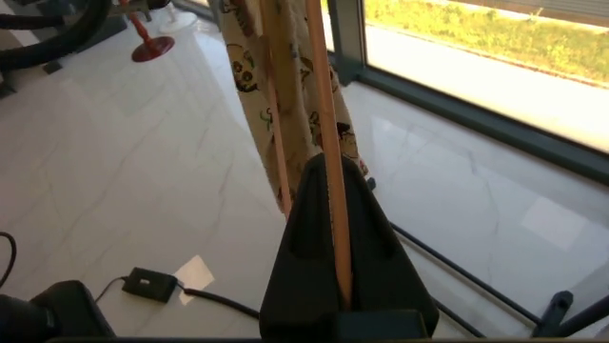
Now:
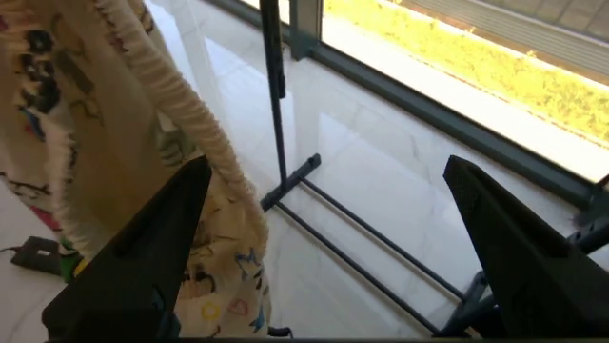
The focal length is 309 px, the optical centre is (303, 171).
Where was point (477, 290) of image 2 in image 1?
[555, 313]
